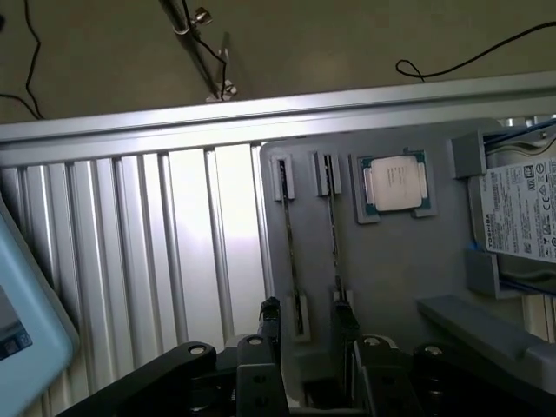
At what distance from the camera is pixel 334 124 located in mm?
292

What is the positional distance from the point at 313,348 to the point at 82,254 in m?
0.21

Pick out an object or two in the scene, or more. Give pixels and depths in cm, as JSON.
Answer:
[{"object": "processor chip", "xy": [395, 182], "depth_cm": 27.2}, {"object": "hard drive", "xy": [526, 208], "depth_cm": 21.7}, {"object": "ram", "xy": [334, 243], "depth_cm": 28.0}]

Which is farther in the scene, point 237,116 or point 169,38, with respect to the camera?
point 169,38

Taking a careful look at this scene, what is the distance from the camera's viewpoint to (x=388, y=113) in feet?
0.97

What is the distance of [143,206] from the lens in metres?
0.29

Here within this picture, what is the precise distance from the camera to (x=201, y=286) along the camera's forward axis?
0.29 metres

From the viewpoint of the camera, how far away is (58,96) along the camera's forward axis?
1133 mm

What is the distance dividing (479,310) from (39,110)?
1.36m

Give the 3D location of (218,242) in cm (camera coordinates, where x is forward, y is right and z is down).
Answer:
(29.0, -5.0, 2.6)

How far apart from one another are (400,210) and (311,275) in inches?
3.61

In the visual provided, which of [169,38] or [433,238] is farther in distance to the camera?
[169,38]

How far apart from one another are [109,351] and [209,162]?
0.588ft

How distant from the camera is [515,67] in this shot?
1.16 m

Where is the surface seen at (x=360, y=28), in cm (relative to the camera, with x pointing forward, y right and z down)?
(115.8, 28.2, -62.9)

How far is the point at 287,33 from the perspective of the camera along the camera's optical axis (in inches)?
45.30

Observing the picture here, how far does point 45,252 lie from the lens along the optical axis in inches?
11.16
